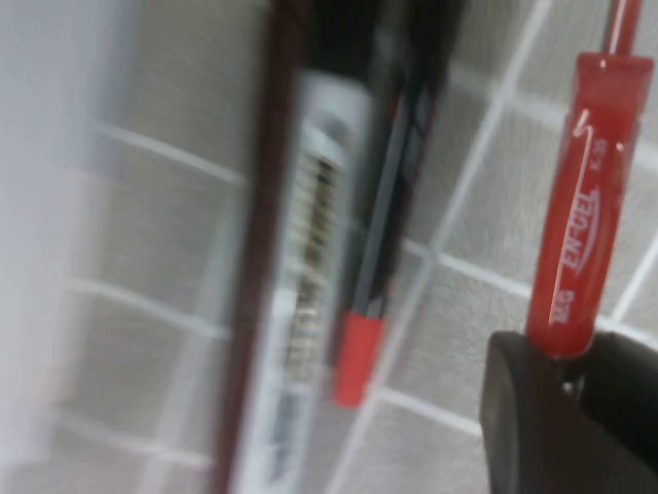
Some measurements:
**Which is further into the scene, the pen seen at (581,261) or the surface at (394,262)?**
the surface at (394,262)

**distance from camera to the surface at (142,113)?**
roughly 16cm

**Work out which of the surface at (391,325) and the surface at (582,210) is closer to the camera.**
the surface at (582,210)

